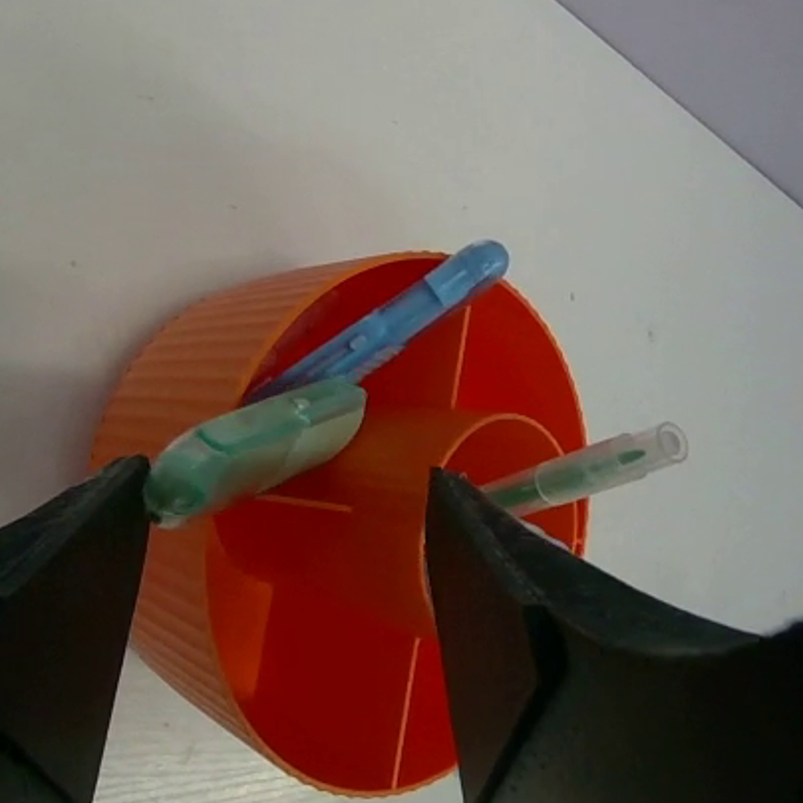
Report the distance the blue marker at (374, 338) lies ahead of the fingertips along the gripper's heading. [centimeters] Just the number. 5.7
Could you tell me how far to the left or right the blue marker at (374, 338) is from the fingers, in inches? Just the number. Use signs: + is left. -0.8
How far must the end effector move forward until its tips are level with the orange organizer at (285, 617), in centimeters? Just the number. 2.5
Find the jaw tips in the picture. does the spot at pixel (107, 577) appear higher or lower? lower
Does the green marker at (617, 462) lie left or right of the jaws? right
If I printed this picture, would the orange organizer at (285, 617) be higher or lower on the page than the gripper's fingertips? lower
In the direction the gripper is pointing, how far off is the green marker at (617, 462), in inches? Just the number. 0.2
